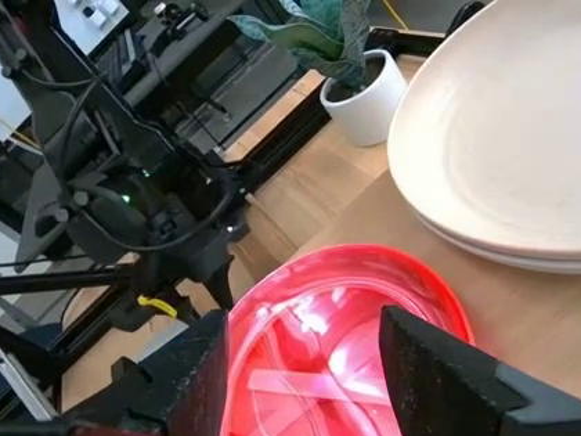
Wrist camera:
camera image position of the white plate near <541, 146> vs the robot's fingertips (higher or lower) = Higher.
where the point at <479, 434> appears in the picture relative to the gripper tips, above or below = Below.
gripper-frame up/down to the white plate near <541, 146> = 2.4 cm up.
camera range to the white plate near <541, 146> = 23.8 cm.
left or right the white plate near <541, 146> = Right.
